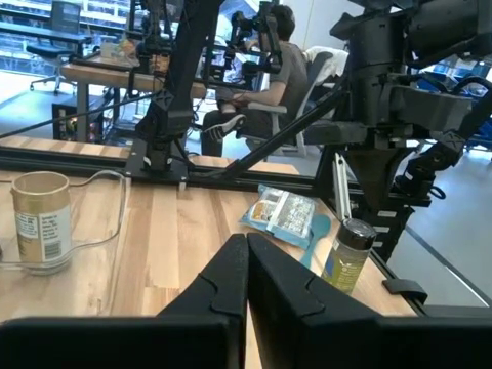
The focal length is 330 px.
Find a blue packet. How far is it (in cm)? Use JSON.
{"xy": [280, 215], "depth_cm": 55.9}
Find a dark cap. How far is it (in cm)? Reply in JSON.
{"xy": [357, 234], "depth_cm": 41.1}
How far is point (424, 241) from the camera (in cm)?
234.3
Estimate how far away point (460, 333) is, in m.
0.04
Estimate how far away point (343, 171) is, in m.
0.68
